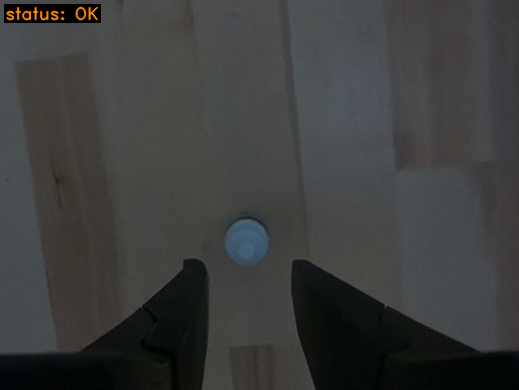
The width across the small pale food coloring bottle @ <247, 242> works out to two centimetres.
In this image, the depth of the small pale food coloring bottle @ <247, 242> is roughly fifteen centimetres.
